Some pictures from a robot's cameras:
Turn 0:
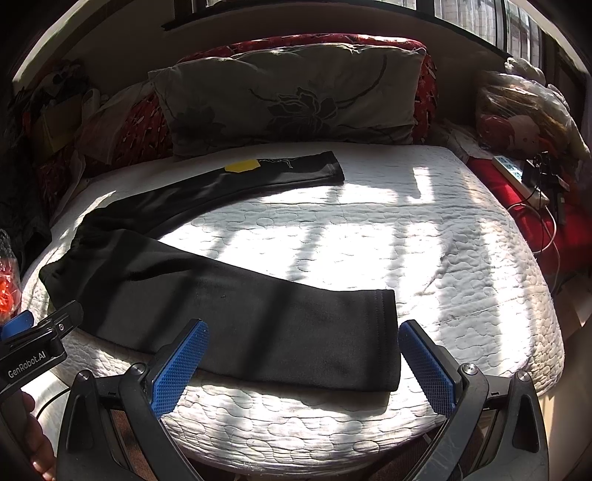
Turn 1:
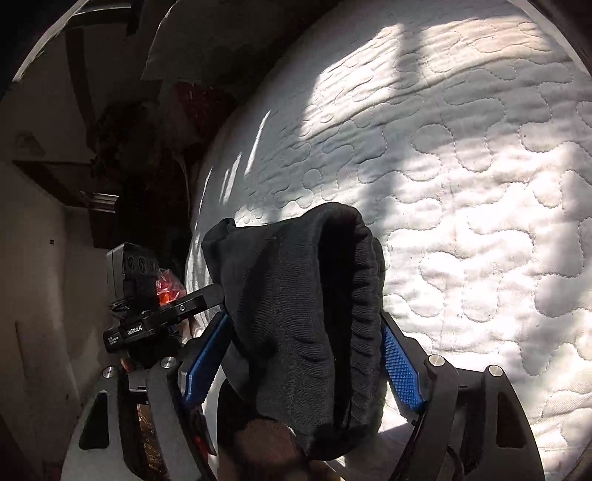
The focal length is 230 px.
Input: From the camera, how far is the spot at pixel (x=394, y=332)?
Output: 9.2 cm.
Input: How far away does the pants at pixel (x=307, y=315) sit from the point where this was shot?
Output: 8.7 cm.
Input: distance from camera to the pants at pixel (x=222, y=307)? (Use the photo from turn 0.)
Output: 21.3 cm.
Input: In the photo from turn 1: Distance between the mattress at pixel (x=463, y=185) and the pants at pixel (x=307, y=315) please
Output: 8.7 cm.
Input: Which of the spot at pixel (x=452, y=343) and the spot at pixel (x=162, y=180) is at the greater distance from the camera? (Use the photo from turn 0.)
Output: The spot at pixel (x=162, y=180).
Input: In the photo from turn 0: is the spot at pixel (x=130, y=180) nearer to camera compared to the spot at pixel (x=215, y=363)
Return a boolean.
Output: False
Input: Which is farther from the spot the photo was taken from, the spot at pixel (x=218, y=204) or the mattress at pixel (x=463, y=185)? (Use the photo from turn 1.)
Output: The spot at pixel (x=218, y=204).
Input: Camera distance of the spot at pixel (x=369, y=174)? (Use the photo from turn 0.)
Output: 37.8 cm.
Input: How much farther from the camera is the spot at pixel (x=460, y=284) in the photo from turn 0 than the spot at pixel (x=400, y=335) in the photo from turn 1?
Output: 13.3 cm.
